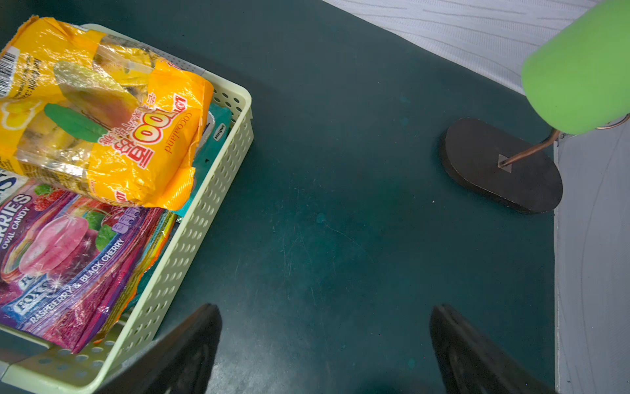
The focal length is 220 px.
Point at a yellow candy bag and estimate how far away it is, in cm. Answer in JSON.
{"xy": [103, 111], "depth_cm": 20.3}
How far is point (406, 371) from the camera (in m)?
0.288
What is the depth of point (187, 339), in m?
0.076
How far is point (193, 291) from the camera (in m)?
0.273
